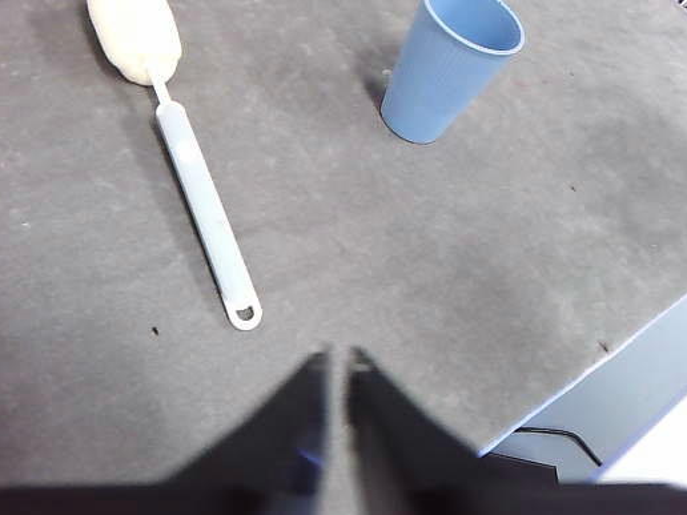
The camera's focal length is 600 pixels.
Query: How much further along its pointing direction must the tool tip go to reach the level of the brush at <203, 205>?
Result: approx. 24.6 centimetres
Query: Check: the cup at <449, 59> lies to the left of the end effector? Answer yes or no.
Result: no
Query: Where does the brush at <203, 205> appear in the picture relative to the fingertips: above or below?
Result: above
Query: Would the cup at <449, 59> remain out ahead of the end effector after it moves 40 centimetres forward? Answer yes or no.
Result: no
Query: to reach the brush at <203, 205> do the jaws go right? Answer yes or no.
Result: no
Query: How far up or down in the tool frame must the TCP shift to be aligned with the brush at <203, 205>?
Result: 3.7 centimetres down
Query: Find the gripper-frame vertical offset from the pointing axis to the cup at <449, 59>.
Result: 4.5 centimetres up
